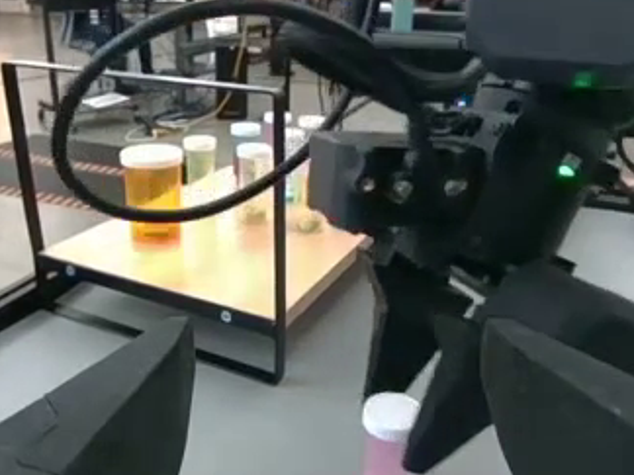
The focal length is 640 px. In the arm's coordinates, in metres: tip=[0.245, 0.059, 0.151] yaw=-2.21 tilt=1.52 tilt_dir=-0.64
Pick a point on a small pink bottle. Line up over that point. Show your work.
Small pink bottle: at (386, 462)
Spot straight below the gripper: below the picture
Gap right in the picture ≈ 0.037 m
Gap up in the picture ≈ 0.127 m
Picture right, in the arm's axes = (cos(yaw), sin(yaw)) = (cos(-2.21), sin(-2.21)) = (-0.597, -0.803)
Picture up, in the arm's axes = (-sin(yaw), cos(yaw)) = (0.803, -0.597)
Move = gap right × picture right + gap up × picture up = 0.037 × (-0.597, -0.803) + 0.127 × (0.803, -0.597) = (0.080, -0.106) m
New position = tip + move = (0.245, 0.059) + (0.080, -0.106) = (0.325, -0.047) m
Distance to move = √(0.080² + (-0.106)²) = 0.133 m
Lined up before the move (within 0.02 m)? 0.133 ≥ 0.02, so no
